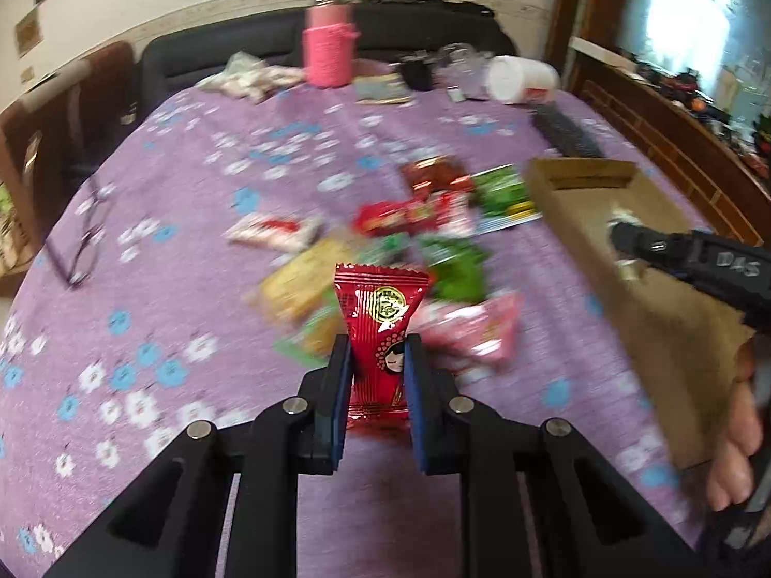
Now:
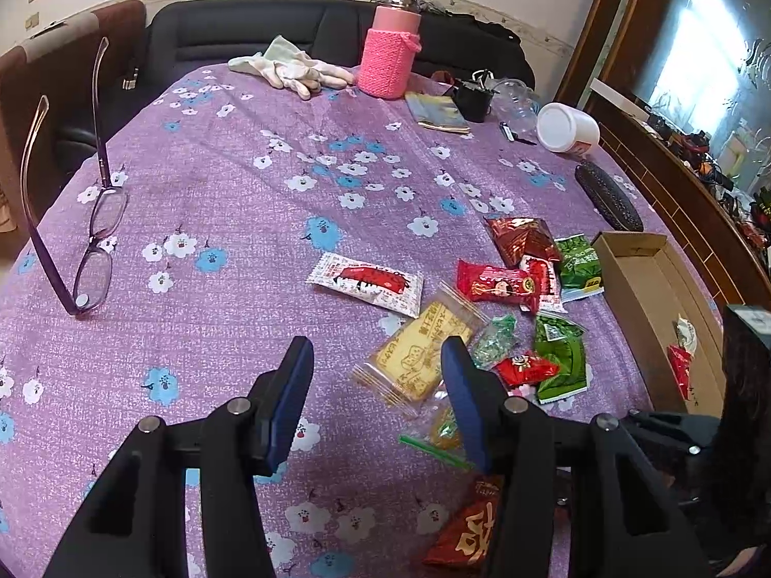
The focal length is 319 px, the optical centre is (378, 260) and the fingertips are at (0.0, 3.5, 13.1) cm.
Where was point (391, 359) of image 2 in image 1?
[275, 283]
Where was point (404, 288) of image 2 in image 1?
[299, 229]
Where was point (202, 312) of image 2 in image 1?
[154, 268]
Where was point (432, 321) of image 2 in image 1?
[318, 253]
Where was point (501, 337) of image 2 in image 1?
[380, 259]
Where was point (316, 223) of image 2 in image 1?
[243, 193]
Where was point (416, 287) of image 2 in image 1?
[312, 228]
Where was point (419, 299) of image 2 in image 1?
[313, 237]
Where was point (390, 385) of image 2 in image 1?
[272, 304]
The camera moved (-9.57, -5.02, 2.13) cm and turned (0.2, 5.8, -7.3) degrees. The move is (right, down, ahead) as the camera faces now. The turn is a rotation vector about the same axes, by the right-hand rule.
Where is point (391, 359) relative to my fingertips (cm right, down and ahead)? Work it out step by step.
Same point in image 1: (275, 283)
Lens distortion: small
With the camera's turn undone = (275, 283) rotated by (-0.2, -5.8, 7.3) degrees = (236, 269)
Disparity in x = 236 - 391 = -155 px
Pixels from centre = 236 - 378 = -142 px
Depth = (focal length * move right - pixels from centre * move ahead) / disparity = (319 * (-9.57) - (-142) * 2.13) / (-155) = (-3052.83 - (-302.46)) / (-155) = -2750.37 / (-155) = 17.7 cm
Right of the camera: about 0.8 cm
Down from the camera: about 5.7 cm
Offset = (right, down, depth) - fingertips = (0.8, 5.7, 17.7) - (0.0, 3.5, 13.1) = (0.8, 2.2, 4.6) cm
If I closed now, would that point be between the fingertips? no
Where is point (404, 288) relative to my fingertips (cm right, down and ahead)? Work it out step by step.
Same point in image 1: (299, 229)
Lens distortion: small
With the camera's turn undone = (299, 229) rotated by (-0.2, -5.8, 7.3) degrees = (269, 217)
Disparity in x = 269 - 404 = -135 px
Pixels from centre = 269 - 378 = -109 px
Depth = (focal length * move right - pixels from centre * move ahead) / disparity = (319 * (-9.57) - (-109) * 2.13) / (-135) = (-3052.83 - (-232.17)) / (-135) = -2820.66 / (-135) = 20.9 cm
Right of the camera = (x - centre x) * depth / focal length = (404 - 378) * 20.9 / 319 = 1.7 cm
Down from the camera = (y - centre y) * depth / focal length = (288 - 260) * 20.9 / 319 = 1.8 cm
Offset = (right, down, depth) - fingertips = (1.7, 1.8, 20.9) - (0.0, 3.5, 13.1) = (1.7, -1.7, 7.8) cm
If I closed now, would that point be between the fingertips? no
